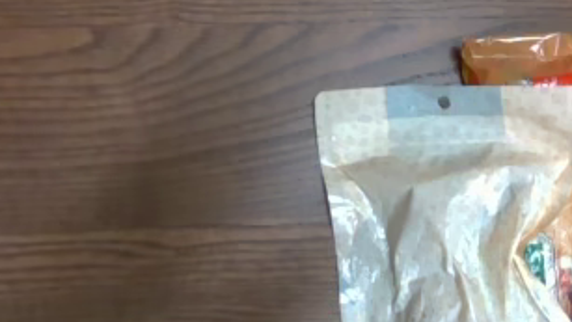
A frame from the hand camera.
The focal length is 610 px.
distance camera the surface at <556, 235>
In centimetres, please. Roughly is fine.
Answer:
About 34 cm from the camera.
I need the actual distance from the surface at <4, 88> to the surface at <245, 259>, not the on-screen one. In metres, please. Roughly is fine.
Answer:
Somewhere around 0.18 m.
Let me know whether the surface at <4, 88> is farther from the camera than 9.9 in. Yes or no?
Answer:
yes
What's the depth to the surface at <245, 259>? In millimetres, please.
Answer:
The depth is 381 mm.
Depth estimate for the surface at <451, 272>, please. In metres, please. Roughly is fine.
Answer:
I'd say 0.34 m.
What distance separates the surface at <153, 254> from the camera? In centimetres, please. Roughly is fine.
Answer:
I'd say 38 cm.
